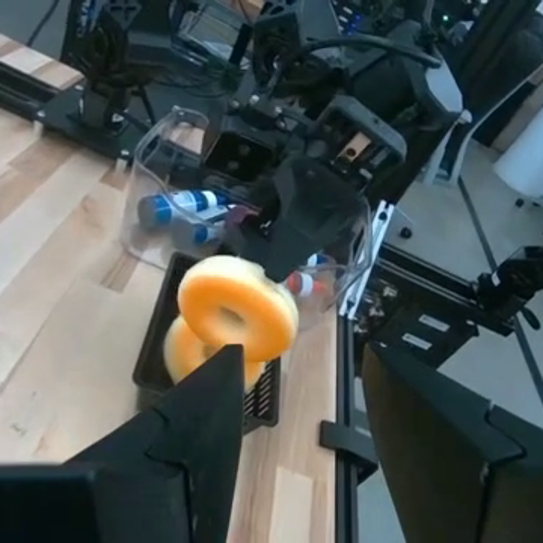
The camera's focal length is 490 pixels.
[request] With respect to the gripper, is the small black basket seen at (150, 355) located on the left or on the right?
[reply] left
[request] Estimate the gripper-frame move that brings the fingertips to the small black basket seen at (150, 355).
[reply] 9.9 cm left, then 12.7 cm down, then 23.2 cm forward
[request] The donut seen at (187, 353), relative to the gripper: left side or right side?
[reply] left
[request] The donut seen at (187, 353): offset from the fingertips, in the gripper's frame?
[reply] 6.8 cm left, then 12.1 cm down, then 22.3 cm forward
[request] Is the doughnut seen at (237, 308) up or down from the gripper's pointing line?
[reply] down
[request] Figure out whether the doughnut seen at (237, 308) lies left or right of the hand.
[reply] left
